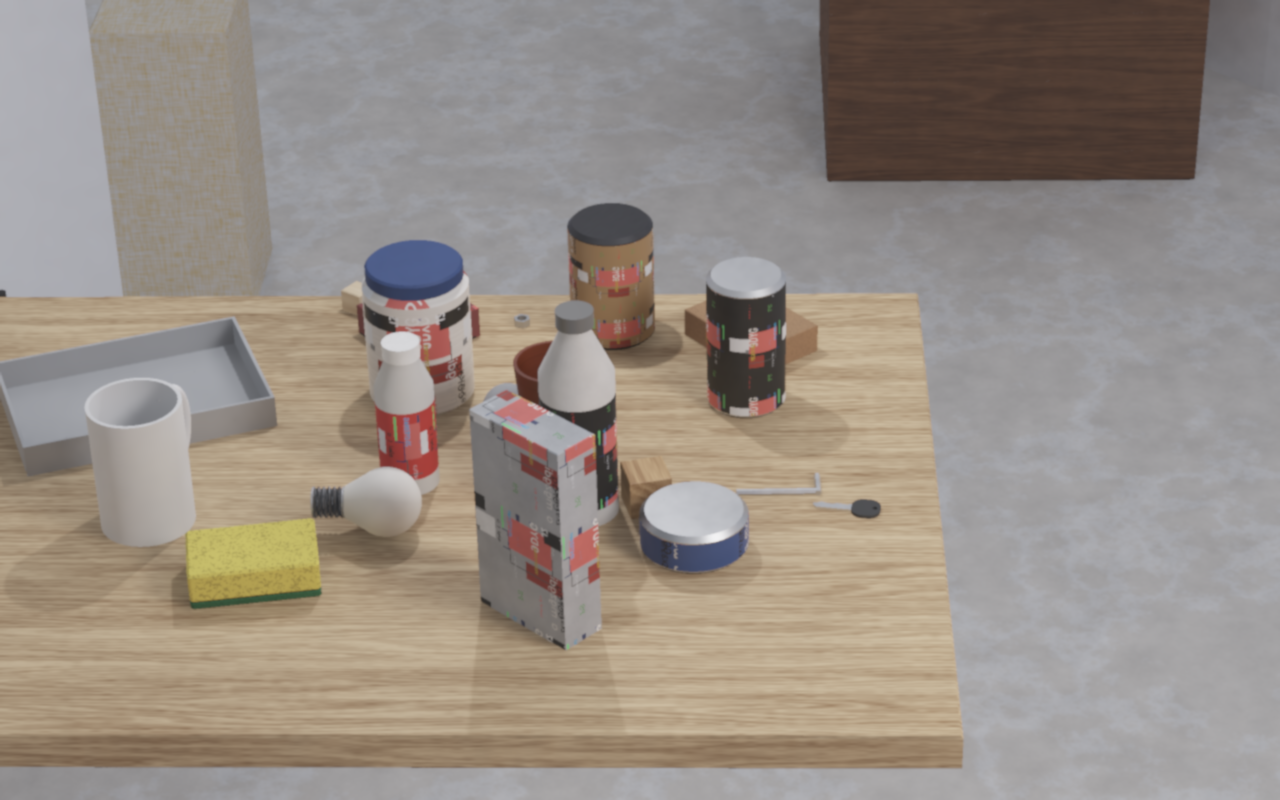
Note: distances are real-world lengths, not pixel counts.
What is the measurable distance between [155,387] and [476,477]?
304 mm

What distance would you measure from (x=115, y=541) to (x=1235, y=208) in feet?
9.24

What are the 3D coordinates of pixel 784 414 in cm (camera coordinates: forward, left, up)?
(247.7, -12.1, -1.2)

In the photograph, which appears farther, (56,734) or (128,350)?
(128,350)

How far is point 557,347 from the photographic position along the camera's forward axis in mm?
2274

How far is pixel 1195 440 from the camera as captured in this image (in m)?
4.17

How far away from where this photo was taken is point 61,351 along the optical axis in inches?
99.85

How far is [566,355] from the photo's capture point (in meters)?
2.27

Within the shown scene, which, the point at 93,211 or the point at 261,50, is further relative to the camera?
the point at 261,50

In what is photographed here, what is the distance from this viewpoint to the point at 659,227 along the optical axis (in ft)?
15.57

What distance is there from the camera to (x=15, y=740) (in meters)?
2.13

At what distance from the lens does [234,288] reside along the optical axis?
4510 millimetres

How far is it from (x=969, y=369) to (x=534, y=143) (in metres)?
1.01

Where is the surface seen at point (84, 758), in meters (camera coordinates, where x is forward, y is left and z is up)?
(2.136, 0.401, -0.259)

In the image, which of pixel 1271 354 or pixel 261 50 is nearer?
pixel 1271 354

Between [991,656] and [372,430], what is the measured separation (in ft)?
4.84

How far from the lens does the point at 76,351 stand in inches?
100.05
